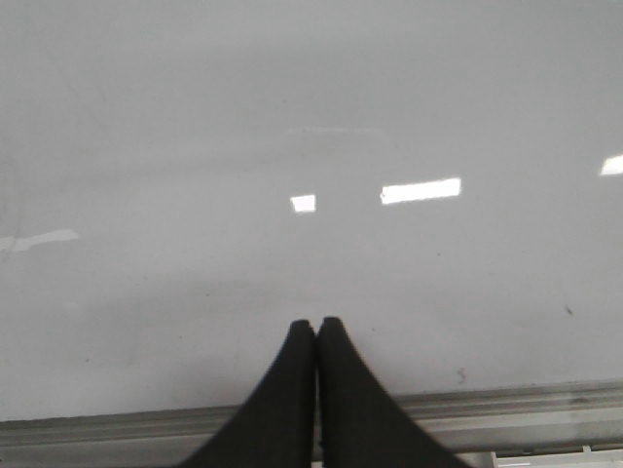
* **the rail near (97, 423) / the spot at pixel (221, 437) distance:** 12.4 cm
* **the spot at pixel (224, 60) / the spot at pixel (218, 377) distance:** 10.7 cm
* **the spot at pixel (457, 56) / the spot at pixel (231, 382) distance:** 13.1 cm
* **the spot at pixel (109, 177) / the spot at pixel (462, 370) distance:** 13.5 cm
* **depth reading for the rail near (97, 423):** 16.9 cm
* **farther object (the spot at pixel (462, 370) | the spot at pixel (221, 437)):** the spot at pixel (462, 370)
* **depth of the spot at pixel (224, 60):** 15.2 cm
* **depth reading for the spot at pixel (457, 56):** 14.7 cm
